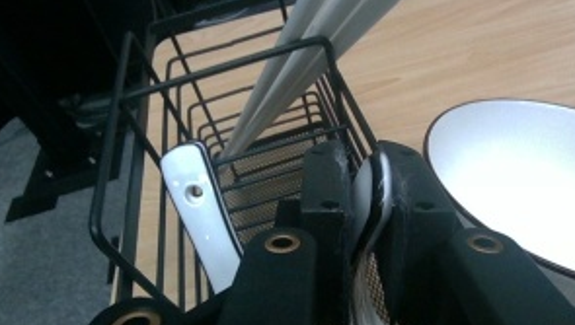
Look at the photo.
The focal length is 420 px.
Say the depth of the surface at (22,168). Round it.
Approximately 1.44 m.

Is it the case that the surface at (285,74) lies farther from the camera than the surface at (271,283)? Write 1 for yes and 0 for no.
1

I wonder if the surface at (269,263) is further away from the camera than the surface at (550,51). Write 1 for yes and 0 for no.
0

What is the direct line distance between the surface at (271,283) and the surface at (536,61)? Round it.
Estimated: 0.36 m.

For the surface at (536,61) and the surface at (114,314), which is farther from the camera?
That's the surface at (536,61).

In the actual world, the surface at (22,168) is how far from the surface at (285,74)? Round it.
Roughly 1.54 m in a straight line.

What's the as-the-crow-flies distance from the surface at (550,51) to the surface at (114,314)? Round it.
Approximately 0.39 m.

